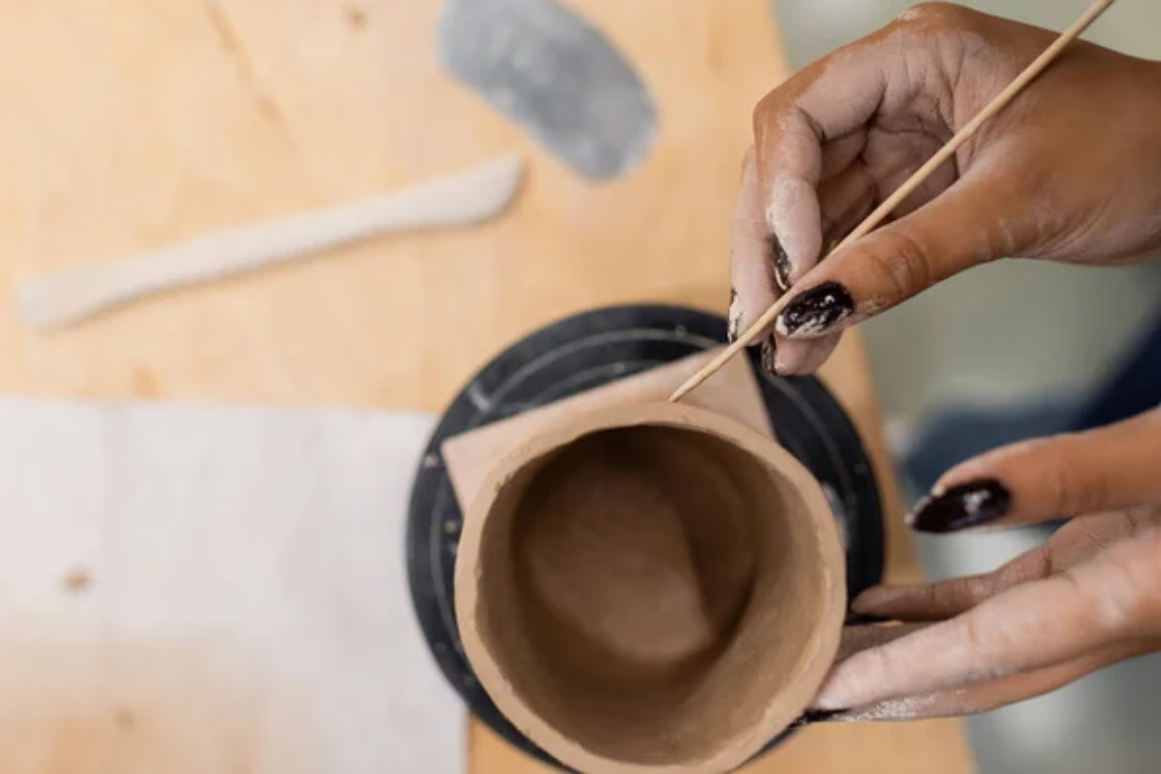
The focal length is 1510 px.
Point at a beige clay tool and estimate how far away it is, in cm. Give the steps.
Pixel: (273, 244)
Edge pixels: (18, 310), (521, 178)
Span in the image = √((521 - 18)² + (310 - 178)²) = 520 px
Real span ≈ 16.0 cm
Distance = focal length × real span / span in the image = 1510 × 16.0 / 520 = 46.5 cm
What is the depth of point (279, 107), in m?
0.476
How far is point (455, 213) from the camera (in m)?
0.468
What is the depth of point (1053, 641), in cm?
31.3
